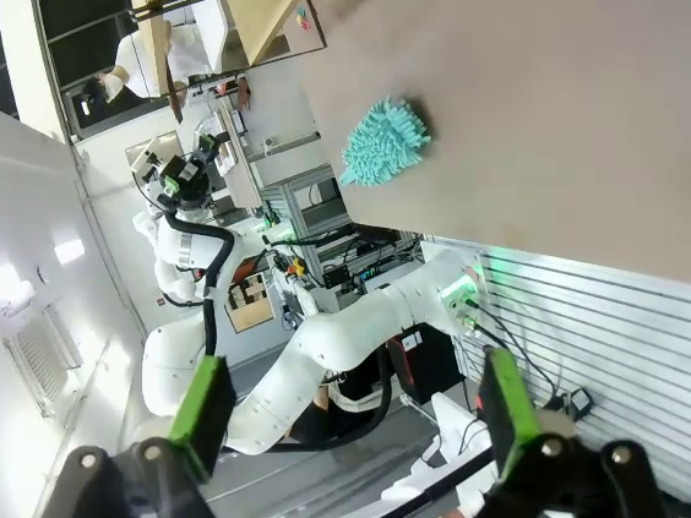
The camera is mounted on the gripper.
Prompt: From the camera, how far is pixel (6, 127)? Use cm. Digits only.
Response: 265.4

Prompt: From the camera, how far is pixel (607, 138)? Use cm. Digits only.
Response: 36.7

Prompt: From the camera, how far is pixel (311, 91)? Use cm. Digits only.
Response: 98.6

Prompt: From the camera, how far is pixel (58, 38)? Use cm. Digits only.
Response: 332.3

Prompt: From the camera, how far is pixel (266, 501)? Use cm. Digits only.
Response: 334.4

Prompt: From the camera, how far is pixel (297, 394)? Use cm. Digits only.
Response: 85.4

